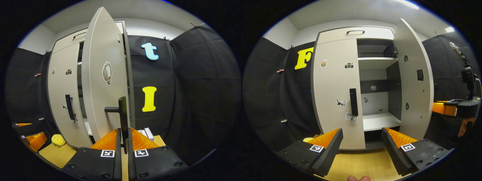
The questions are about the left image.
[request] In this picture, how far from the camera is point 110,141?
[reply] around 0.081 meters
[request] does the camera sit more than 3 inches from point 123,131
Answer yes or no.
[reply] yes
